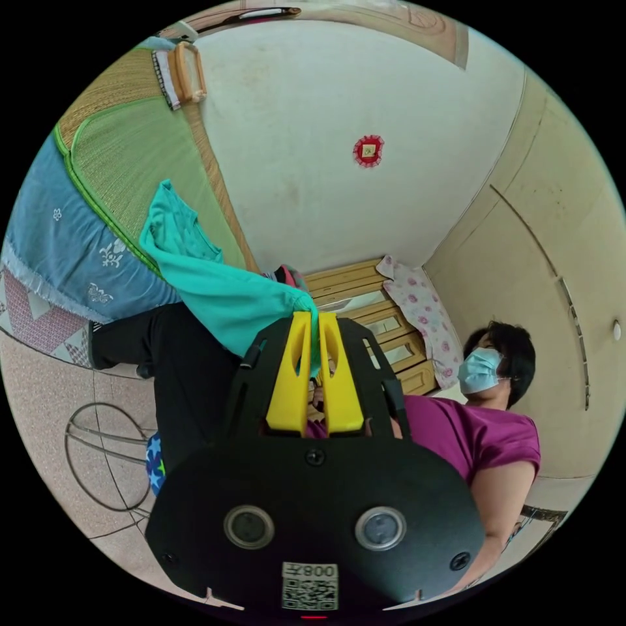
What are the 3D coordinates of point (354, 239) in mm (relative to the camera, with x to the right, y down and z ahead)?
(628, -1256, 2730)

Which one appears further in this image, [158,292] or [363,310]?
[363,310]

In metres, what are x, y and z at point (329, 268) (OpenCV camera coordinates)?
(0.270, -0.928, 3.311)

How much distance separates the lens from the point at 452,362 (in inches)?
95.95

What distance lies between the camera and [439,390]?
7.722 ft

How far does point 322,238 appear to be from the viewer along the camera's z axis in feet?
8.337

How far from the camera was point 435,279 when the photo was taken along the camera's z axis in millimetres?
3795

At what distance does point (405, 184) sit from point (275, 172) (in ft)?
5.455

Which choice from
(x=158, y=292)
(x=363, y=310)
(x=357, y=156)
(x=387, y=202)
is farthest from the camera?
(x=363, y=310)

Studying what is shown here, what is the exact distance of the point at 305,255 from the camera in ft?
9.220

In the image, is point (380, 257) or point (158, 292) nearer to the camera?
point (158, 292)

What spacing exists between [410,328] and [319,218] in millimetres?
2238

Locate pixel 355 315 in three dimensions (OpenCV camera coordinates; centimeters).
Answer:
(66.0, -5.4, 292.7)

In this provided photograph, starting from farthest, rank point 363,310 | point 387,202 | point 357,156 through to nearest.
point 363,310, point 387,202, point 357,156

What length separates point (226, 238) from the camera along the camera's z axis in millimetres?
1319

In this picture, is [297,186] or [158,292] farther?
[297,186]

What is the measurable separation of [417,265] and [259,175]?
4.021m

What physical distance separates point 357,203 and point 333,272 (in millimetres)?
1353

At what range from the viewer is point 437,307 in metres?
2.906

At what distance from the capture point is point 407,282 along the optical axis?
310.8cm

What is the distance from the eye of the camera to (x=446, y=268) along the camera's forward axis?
339.8cm

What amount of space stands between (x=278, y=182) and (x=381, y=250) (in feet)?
7.507

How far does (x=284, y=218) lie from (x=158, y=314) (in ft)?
6.485
